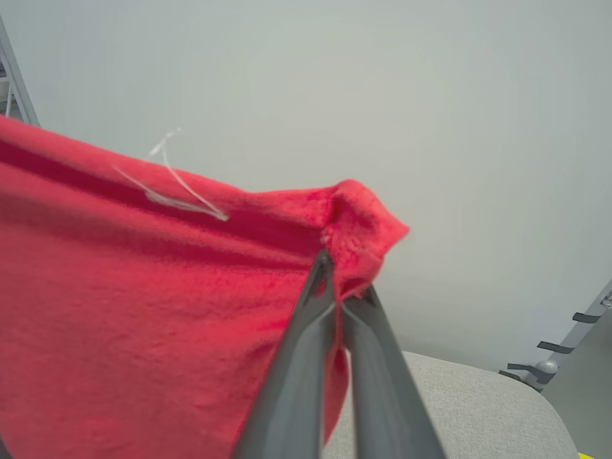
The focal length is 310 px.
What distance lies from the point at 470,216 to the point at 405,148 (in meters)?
0.162

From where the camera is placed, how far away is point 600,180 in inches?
16.43

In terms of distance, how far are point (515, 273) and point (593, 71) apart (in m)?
0.331

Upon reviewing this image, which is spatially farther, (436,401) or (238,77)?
(238,77)

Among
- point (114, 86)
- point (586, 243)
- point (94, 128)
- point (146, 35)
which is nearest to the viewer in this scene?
point (586, 243)

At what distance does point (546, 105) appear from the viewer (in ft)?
1.296

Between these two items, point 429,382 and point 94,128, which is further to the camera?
point 94,128

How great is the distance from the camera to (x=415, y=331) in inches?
26.72

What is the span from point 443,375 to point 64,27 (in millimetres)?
868

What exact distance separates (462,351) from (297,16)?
2.355 feet

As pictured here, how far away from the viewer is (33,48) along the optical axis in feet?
1.996

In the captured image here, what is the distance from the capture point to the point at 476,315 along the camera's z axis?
61.1 cm

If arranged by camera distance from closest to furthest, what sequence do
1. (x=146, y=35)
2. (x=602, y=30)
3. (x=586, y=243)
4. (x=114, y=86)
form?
(x=602, y=30)
(x=586, y=243)
(x=146, y=35)
(x=114, y=86)

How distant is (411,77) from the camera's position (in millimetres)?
432

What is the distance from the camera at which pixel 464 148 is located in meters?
0.455

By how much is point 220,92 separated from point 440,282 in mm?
529

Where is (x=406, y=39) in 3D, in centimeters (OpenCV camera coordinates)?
(13.6, -25.8, 41.2)

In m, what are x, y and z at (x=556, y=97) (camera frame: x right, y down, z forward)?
(0.333, -0.176, 0.387)

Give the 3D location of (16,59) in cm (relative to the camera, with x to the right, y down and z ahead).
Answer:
(-58.5, -34.3, 63.6)

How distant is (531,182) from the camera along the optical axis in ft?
1.475

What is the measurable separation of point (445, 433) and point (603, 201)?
0.406 metres

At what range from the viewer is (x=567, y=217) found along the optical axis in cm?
45.9
